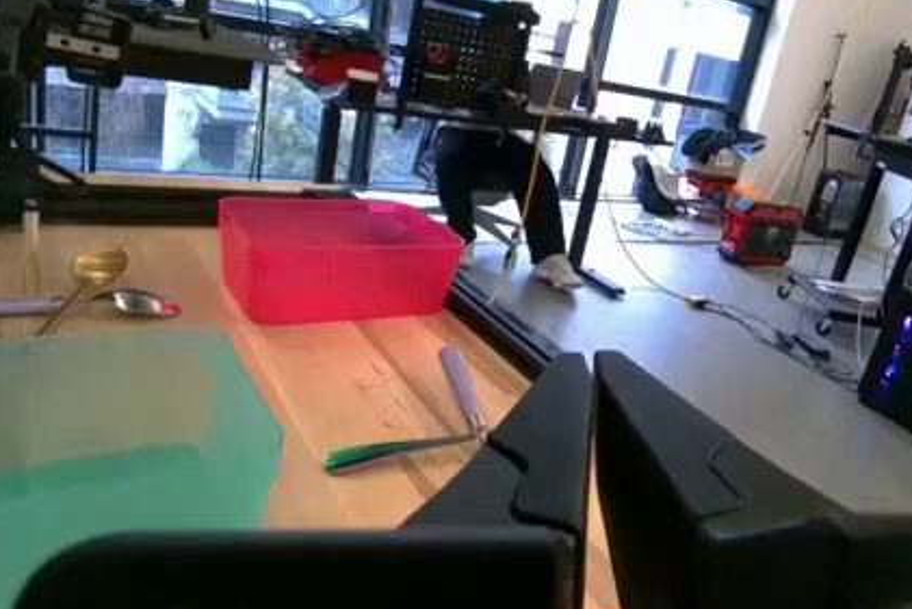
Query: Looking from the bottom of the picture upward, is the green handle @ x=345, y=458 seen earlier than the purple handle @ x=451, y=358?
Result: Yes.
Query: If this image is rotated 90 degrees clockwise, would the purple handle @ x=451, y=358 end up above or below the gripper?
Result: Above.
